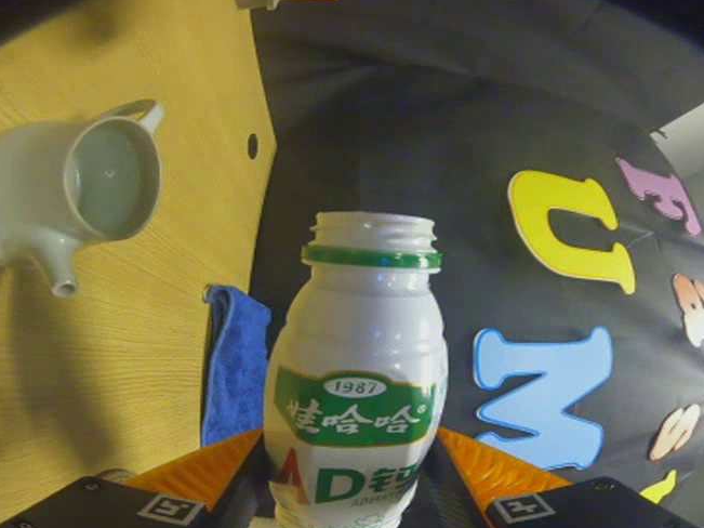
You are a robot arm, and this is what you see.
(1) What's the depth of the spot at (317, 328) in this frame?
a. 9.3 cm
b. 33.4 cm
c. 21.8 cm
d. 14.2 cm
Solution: a. 9.3 cm
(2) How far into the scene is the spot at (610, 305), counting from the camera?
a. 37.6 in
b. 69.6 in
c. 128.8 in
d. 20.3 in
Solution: d. 20.3 in
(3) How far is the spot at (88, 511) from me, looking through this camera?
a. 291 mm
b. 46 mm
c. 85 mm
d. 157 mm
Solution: b. 46 mm
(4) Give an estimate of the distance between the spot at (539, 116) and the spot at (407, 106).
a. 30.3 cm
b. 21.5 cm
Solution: a. 30.3 cm
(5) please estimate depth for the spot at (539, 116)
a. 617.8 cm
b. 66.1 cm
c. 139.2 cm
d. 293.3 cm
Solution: b. 66.1 cm
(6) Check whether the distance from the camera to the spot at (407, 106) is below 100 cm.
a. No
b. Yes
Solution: b. Yes
